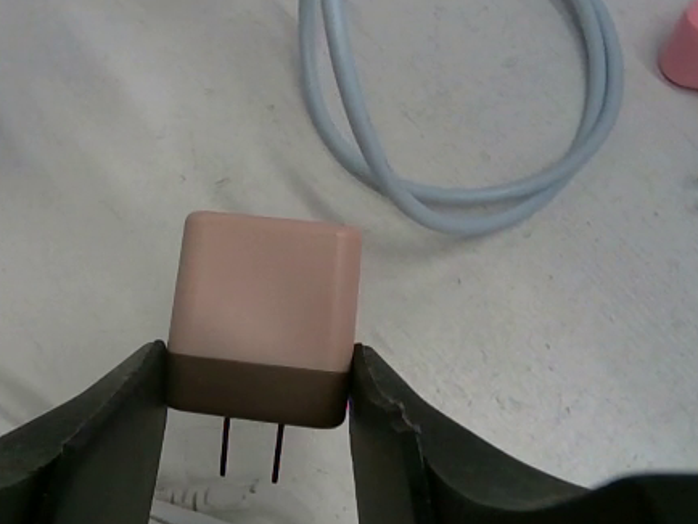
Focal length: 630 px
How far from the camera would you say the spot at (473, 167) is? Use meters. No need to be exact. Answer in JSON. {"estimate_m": 0.30}
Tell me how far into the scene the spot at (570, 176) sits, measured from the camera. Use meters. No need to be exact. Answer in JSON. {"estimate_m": 0.30}
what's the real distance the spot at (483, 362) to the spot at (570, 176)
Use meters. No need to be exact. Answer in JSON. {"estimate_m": 0.10}
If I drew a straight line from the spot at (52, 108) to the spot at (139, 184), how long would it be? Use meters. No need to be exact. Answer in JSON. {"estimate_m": 0.06}
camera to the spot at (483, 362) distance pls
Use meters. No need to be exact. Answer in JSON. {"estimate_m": 0.27}
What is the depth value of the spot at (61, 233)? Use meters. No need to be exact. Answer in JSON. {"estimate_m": 0.28}
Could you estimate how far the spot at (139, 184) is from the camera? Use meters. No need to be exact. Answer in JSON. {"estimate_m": 0.29}
